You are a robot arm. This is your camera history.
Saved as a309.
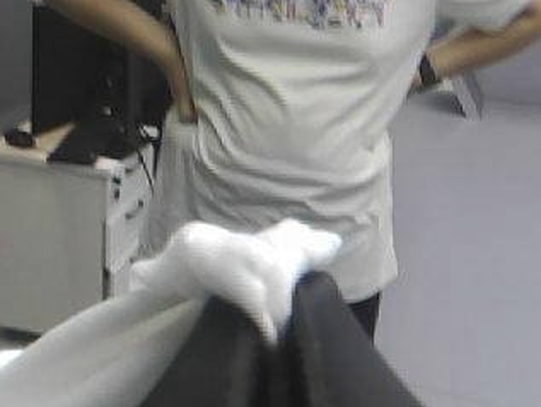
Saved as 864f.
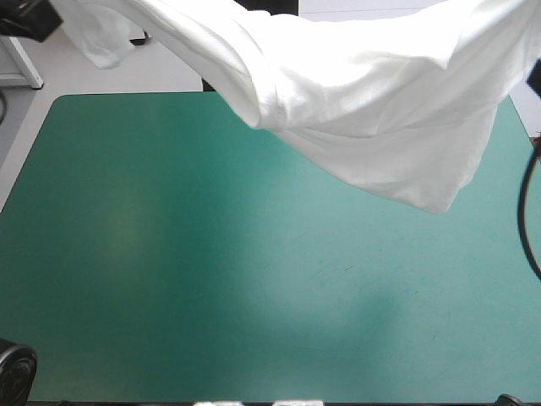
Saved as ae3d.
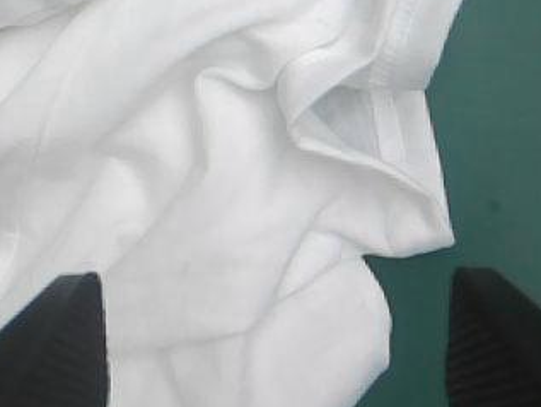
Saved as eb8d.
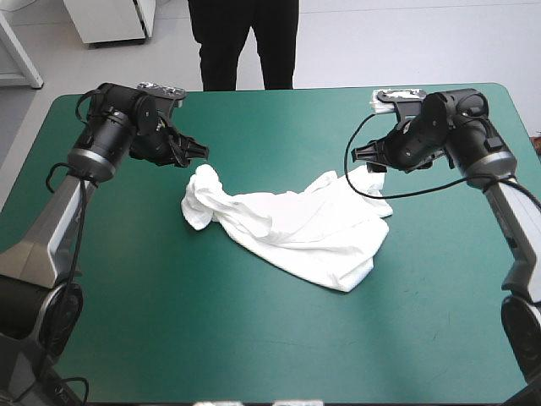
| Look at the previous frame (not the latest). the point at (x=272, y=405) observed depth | 0.3 metres |
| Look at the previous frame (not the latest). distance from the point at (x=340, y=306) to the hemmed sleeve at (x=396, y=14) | 0.1 metres |
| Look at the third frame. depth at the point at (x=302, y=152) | 0.3 metres |
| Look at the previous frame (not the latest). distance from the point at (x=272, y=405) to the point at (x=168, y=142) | 0.1 metres |
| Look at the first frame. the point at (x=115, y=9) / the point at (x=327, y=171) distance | 0.4 metres |
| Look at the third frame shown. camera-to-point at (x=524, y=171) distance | 0.3 metres |
